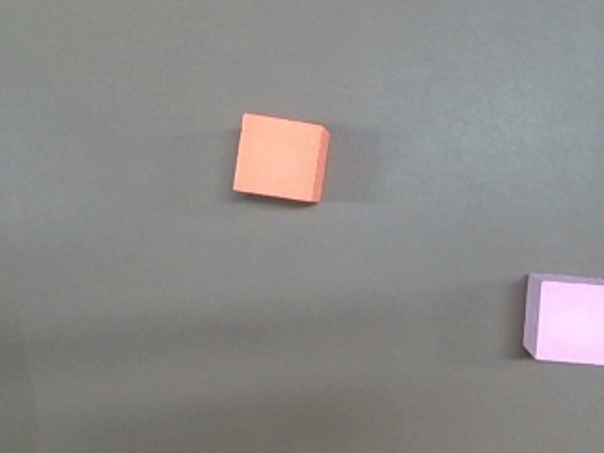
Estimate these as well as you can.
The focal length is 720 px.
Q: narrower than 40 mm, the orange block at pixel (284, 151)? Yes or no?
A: no
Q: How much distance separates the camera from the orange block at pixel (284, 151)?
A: 55.2 cm
